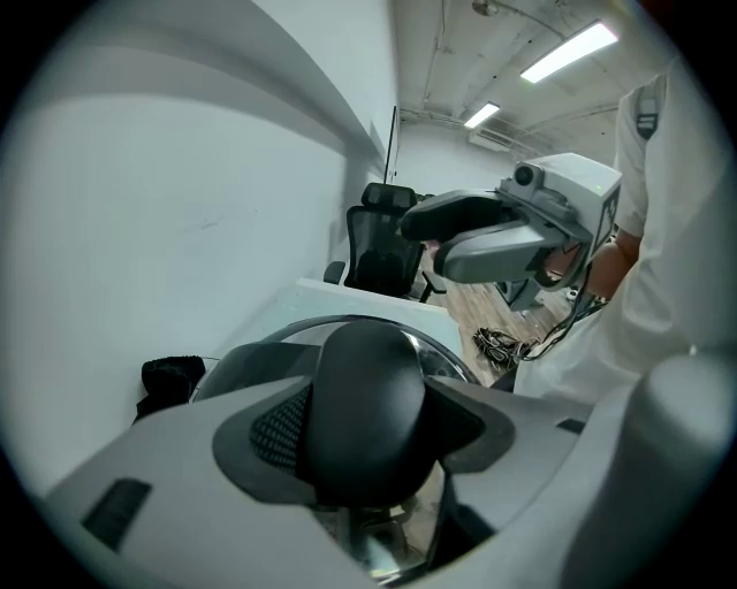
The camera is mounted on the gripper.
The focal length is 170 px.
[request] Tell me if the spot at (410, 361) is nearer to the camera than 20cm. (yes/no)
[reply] yes
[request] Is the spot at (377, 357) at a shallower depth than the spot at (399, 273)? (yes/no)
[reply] yes
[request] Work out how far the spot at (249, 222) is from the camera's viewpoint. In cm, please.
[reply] Close to 43.4cm.
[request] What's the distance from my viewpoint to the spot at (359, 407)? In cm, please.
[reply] 8.1cm.
